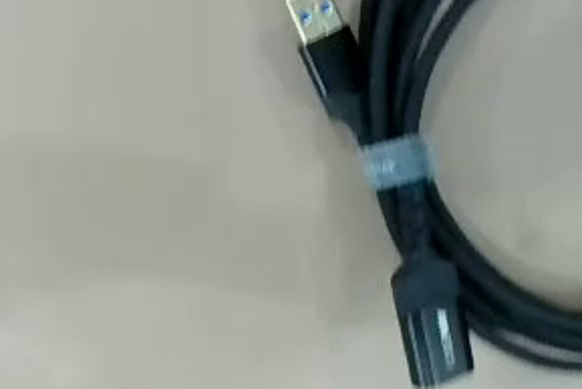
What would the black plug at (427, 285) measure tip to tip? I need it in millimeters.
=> Approximately 34 mm
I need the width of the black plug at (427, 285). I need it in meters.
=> Approximately 0.017 m
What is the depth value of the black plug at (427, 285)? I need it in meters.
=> Approximately 0.183 m
